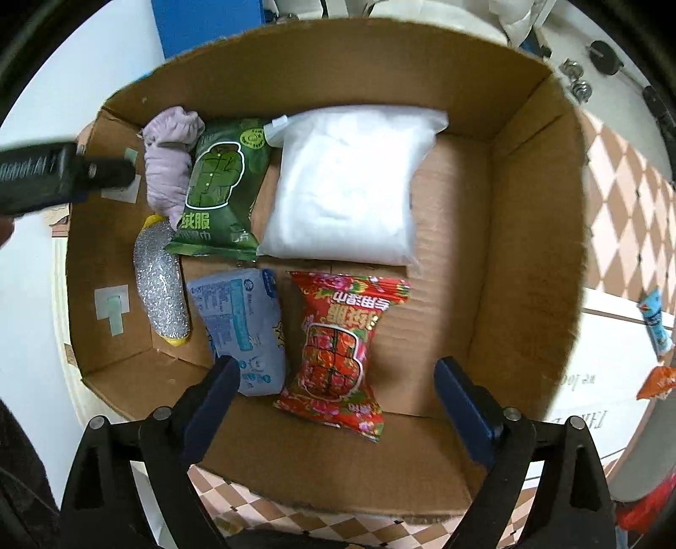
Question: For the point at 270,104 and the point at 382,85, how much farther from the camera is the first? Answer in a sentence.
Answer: The point at 270,104 is farther by 3.1 cm.

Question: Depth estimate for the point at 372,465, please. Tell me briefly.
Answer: About 13.5 cm.

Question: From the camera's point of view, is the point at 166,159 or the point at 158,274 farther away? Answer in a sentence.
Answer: I'd go with the point at 158,274.

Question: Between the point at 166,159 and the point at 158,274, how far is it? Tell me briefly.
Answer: About 9.7 cm, straight-line.

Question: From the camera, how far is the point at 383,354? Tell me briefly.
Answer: Depth: 19.3 cm.

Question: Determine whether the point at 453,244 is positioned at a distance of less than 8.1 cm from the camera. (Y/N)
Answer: N

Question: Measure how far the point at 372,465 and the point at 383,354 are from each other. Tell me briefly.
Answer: Close to 8.5 cm.

